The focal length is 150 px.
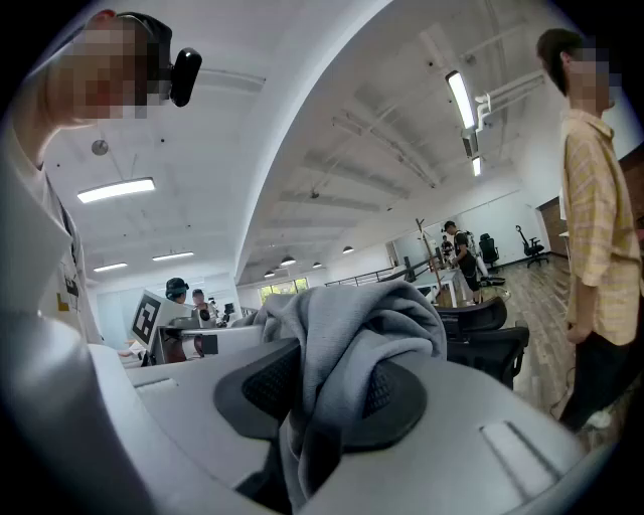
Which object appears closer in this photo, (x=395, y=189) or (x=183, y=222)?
(x=183, y=222)

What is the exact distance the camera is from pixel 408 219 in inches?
240.50

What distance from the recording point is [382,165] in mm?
3495

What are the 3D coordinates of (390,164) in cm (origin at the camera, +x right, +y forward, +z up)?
(185.2, 347.2, 259.2)

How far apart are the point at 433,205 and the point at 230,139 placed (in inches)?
263.81

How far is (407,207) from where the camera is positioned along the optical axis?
6.02 metres

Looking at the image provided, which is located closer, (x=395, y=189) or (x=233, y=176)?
(x=233, y=176)

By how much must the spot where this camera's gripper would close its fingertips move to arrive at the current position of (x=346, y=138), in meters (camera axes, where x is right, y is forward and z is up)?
(0.482, 2.314, 2.397)

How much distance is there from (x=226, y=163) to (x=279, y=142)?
7.502 feet

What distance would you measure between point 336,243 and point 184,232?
6240mm

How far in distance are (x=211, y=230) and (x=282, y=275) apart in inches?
146.37

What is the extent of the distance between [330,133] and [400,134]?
1431 mm

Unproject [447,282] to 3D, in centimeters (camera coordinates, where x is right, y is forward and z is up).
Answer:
(197.8, 199.1, -33.3)

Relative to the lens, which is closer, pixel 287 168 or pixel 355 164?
pixel 287 168

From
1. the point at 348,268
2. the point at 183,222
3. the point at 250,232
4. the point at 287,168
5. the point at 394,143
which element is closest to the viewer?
the point at 287,168

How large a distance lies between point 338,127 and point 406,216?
550.2 centimetres

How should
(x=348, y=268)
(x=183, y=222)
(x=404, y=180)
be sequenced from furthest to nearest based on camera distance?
(x=348, y=268)
(x=404, y=180)
(x=183, y=222)

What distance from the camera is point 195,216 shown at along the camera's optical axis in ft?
10.91

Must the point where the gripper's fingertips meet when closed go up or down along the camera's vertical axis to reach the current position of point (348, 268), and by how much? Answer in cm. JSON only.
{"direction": "down", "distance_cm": 28.4}

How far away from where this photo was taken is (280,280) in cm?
701.4

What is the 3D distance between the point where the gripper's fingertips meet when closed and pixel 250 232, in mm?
2283

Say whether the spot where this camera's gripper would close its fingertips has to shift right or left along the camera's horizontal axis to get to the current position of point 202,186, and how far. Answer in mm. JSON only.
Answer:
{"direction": "left", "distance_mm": 2515}

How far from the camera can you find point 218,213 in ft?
11.77

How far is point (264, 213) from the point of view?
1.71 metres

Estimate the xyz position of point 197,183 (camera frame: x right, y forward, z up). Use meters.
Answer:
(-2.553, 2.419, 1.599)

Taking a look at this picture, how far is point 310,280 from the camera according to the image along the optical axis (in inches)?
295.64

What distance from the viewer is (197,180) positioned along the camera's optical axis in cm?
235.3
